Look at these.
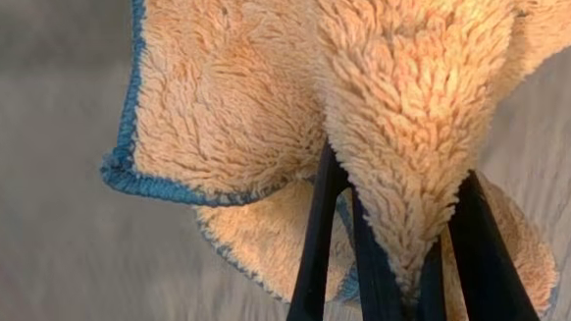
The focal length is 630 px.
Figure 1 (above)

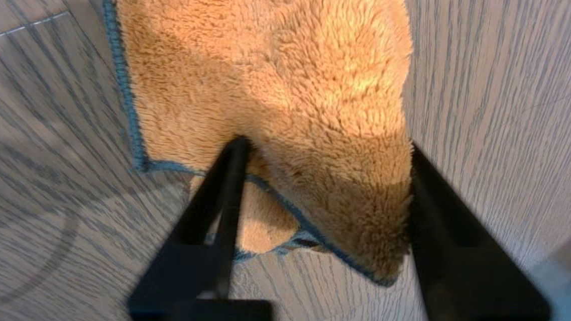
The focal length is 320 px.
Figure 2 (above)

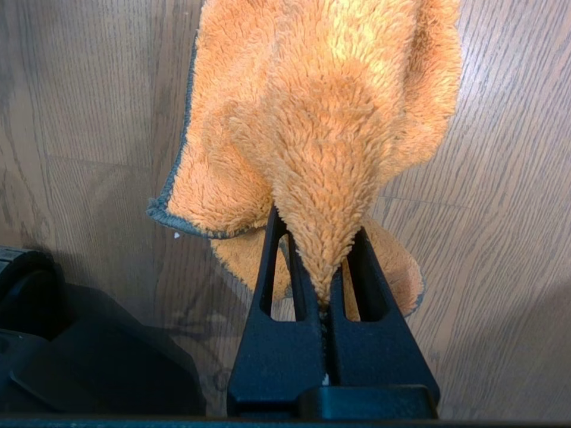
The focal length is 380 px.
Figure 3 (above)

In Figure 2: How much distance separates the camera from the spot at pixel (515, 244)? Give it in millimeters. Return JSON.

{"result_mm": 303}

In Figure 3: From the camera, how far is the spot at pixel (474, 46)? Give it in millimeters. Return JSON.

{"result_mm": 390}

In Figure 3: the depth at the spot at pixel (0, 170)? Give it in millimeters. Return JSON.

{"result_mm": 458}

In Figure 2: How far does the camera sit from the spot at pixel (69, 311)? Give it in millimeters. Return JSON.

{"result_mm": 209}

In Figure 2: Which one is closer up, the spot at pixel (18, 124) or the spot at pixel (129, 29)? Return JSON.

{"result": "spot at pixel (129, 29)"}

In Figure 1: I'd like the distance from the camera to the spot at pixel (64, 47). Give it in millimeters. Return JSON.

{"result_mm": 204}

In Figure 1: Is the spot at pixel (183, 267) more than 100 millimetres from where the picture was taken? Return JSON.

{"result": true}

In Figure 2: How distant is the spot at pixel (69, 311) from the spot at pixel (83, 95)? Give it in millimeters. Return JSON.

{"result_mm": 156}

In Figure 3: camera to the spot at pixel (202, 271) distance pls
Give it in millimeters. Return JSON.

{"result_mm": 503}

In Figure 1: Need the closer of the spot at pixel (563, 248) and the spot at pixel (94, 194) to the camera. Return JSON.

{"result": "spot at pixel (94, 194)"}

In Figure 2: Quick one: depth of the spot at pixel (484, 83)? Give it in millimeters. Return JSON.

{"result_mm": 166}

